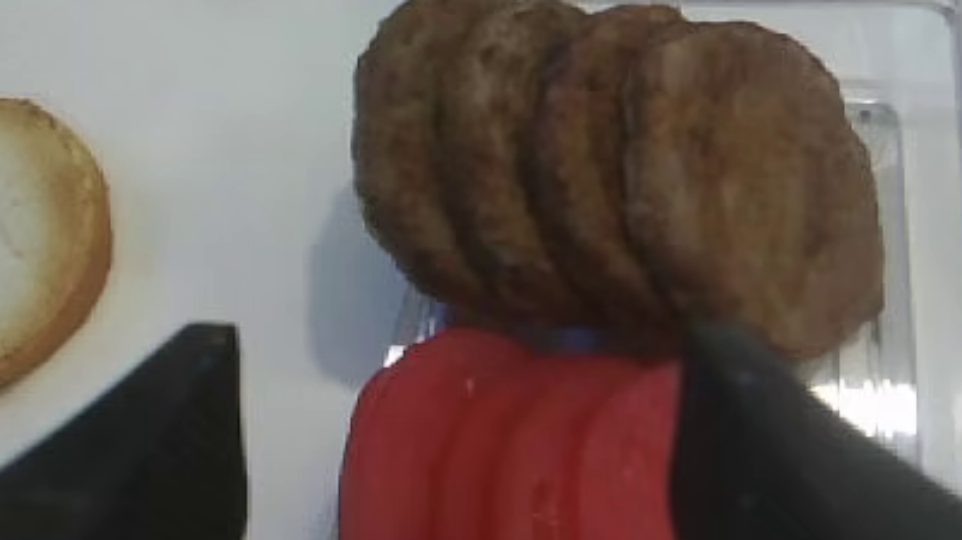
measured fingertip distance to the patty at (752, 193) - 7.4 inches.
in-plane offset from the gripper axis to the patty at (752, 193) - 2.9 inches right, then 1.8 inches down.
